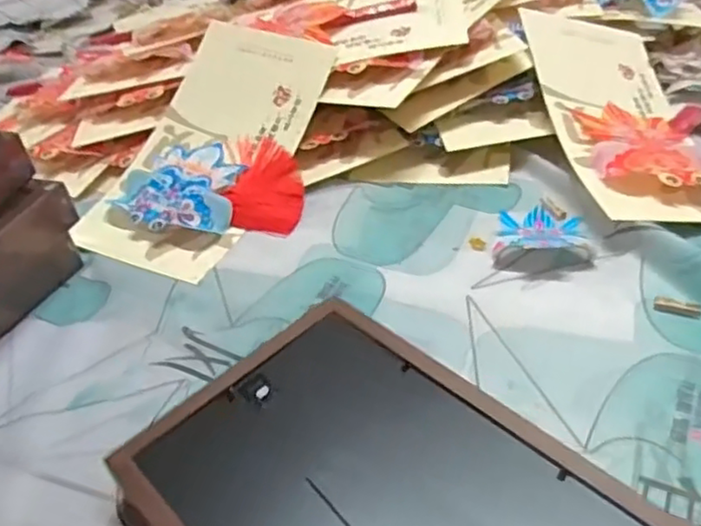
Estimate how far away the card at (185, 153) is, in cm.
69.9
